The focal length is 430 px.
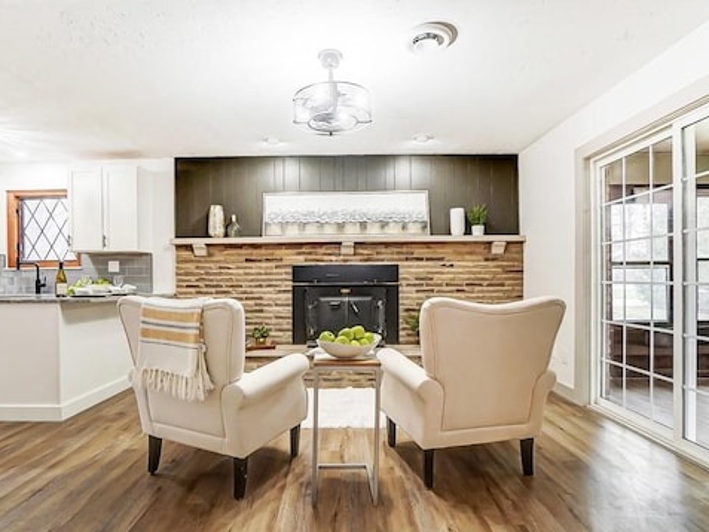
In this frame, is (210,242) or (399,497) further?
(210,242)

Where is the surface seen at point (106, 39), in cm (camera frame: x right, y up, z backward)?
(-142, 129, -245)

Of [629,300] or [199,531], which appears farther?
[629,300]

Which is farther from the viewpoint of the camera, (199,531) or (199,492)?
(199,492)

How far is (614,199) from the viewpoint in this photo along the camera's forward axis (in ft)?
11.2

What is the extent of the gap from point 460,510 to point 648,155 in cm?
266

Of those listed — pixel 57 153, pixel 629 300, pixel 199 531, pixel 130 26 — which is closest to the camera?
pixel 199 531

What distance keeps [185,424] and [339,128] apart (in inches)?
78.8

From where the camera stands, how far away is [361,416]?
3130mm

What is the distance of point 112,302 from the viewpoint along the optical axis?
3663mm

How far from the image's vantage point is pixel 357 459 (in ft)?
7.86

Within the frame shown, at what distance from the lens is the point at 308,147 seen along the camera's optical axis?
4.71m

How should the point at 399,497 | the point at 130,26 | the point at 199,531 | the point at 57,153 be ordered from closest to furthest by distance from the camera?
1. the point at 199,531
2. the point at 399,497
3. the point at 130,26
4. the point at 57,153

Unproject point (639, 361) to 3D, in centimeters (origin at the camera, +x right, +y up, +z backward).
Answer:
(200, -68, -308)

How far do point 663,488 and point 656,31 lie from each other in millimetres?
2382

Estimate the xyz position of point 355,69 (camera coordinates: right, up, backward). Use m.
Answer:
(0.00, 1.28, -2.86)

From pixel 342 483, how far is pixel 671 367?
2235 mm

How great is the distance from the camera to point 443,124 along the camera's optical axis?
399 cm

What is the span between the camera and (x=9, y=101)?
3297 millimetres

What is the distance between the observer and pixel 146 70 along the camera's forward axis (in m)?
2.84

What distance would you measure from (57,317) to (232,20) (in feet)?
7.82

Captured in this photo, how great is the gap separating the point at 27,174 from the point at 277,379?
4689 mm

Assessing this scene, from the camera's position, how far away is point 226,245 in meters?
4.97
